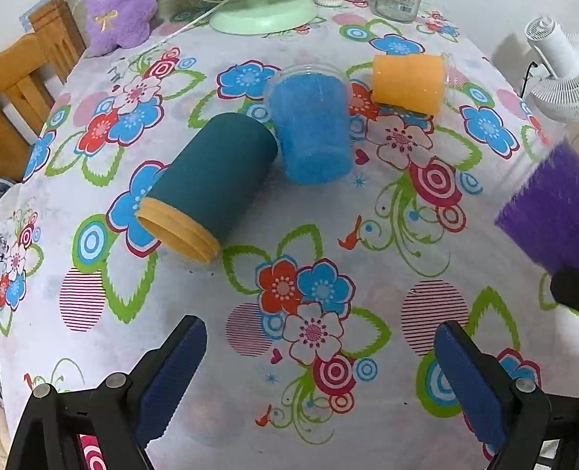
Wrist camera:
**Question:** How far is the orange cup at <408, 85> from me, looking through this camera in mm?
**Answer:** approx. 241 millimetres

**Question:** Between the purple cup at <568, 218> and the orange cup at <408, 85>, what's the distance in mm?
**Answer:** approx. 203 millimetres

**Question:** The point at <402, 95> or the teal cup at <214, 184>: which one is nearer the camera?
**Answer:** the teal cup at <214, 184>

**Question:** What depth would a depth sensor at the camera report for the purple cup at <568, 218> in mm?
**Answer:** approx. 90 millimetres

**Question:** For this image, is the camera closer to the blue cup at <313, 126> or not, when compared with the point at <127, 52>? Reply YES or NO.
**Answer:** YES

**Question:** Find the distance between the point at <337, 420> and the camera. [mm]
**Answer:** approx. 170 millimetres

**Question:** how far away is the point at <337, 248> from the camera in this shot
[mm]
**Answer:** approx. 221 millimetres

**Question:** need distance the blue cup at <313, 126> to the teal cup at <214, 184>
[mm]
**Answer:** approx. 80 millimetres

